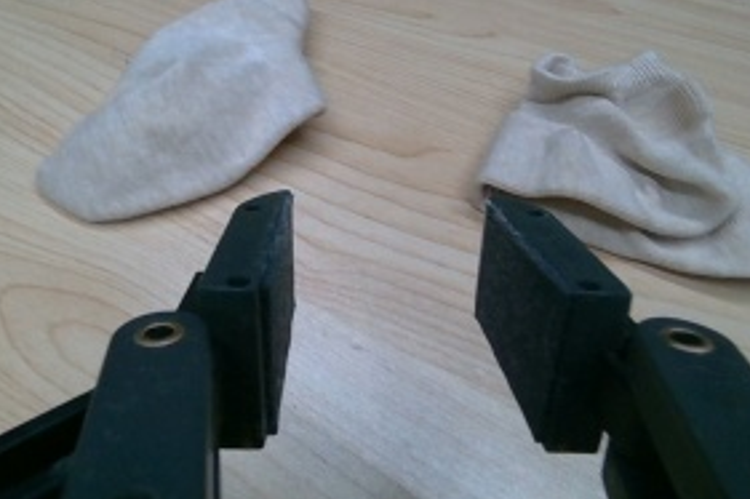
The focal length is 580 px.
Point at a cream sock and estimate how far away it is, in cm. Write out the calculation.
Location: (607, 148)
Edges: (625, 254), (709, 102)
Span in pixels = √((709 - 625)² + (254 - 102)²) = 174 px
Actual span ≈ 5.7 cm
Depth = focal length · actual span / span in pixels = 580 · 5.7 / 174 = 19.0 cm
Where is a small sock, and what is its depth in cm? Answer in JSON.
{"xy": [217, 92], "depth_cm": 19.7}
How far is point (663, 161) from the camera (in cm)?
18.1
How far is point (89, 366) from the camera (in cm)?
14.6
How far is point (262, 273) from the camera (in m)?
0.077
